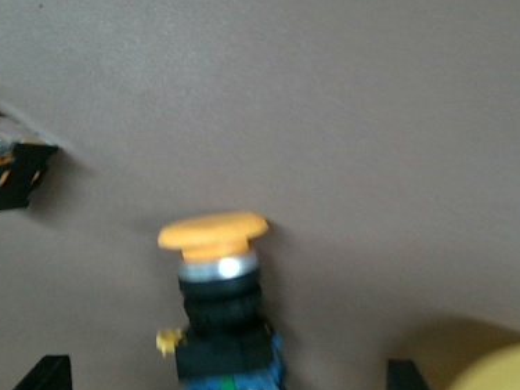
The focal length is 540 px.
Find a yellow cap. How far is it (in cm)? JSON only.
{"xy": [206, 238], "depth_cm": 17.8}
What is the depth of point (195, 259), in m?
0.18
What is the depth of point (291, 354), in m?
0.21
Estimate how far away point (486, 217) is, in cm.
20.0
